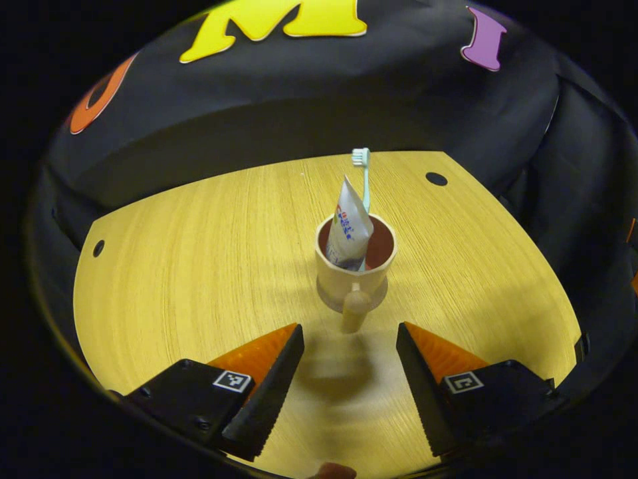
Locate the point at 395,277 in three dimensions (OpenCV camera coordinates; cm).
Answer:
(9.7, 5.5, 25.4)

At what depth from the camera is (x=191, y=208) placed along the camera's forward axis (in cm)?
36.6

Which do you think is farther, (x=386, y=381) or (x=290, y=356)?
(x=386, y=381)

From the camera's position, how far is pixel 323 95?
0.305 metres

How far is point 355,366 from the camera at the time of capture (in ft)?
0.626

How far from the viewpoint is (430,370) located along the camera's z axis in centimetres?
6.9

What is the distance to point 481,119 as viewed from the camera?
334mm

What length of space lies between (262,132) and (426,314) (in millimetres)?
431

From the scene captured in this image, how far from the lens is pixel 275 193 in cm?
36.5

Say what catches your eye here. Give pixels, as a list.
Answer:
- toothbrush [365,175]
- coaster [375,304]
- cup [354,278]

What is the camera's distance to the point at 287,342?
112 millimetres

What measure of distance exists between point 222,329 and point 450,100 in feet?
2.060

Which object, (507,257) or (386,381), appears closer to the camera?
(386,381)

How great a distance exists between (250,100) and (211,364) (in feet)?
1.361

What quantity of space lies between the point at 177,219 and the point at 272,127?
26.9cm

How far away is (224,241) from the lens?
1.022 ft

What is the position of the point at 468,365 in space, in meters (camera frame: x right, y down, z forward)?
(0.067, 0.068, 0.064)

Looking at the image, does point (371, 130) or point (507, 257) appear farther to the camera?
point (371, 130)
